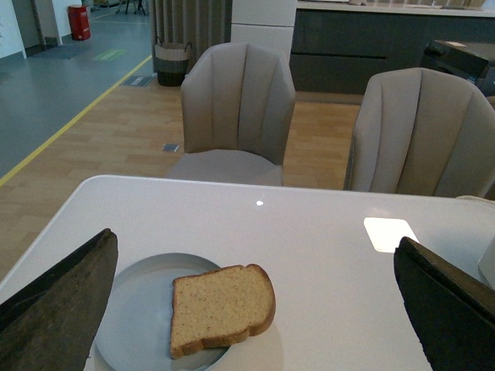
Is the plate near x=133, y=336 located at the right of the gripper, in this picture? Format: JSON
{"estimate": false}
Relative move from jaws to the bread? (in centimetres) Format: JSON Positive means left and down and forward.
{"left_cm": 1, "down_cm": 32, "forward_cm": 23}
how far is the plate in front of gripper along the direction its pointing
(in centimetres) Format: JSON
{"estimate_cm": 21}
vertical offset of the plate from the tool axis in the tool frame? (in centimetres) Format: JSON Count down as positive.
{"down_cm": 35}
